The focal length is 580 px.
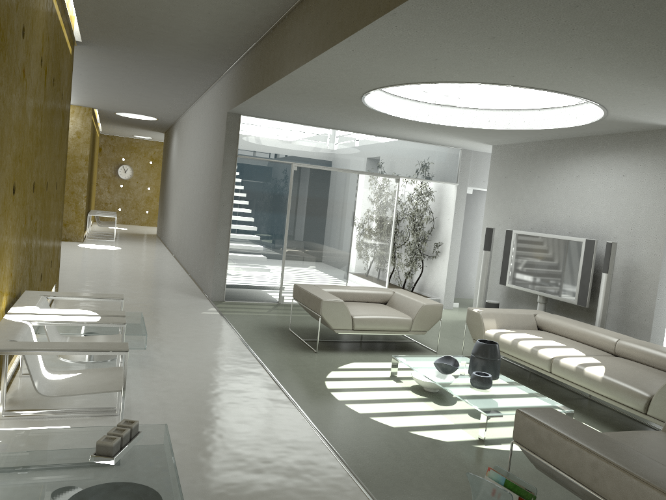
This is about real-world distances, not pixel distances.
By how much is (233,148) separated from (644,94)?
17.4 feet

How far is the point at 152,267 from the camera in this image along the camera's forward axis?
11105mm

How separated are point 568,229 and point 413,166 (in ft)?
9.34

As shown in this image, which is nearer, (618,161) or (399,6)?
(399,6)

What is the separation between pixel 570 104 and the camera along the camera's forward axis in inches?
254

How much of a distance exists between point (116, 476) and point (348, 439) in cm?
178

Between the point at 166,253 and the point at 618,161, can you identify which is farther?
the point at 166,253

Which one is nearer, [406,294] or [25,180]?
[25,180]

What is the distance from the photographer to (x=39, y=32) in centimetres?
441

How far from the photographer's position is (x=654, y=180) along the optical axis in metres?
6.10

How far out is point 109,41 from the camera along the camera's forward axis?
723 cm

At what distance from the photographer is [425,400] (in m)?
4.86

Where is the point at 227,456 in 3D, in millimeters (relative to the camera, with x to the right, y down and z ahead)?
(-628, 1234, 3447)

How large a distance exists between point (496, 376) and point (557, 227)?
316 cm

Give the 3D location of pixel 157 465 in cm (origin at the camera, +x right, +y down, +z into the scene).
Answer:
(-80, 98, 262)

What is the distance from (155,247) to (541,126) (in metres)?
10.9

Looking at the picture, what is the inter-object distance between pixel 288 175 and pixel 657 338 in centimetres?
520

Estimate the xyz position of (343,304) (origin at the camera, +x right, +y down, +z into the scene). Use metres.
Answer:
(0.11, 0.57, 6.08)

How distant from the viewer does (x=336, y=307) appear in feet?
19.9

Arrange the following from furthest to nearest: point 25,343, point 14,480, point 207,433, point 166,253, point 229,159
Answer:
1. point 166,253
2. point 229,159
3. point 207,433
4. point 25,343
5. point 14,480

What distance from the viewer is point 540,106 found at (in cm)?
681

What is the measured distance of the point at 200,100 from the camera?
1090 cm

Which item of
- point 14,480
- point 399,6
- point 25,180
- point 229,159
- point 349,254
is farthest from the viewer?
point 349,254
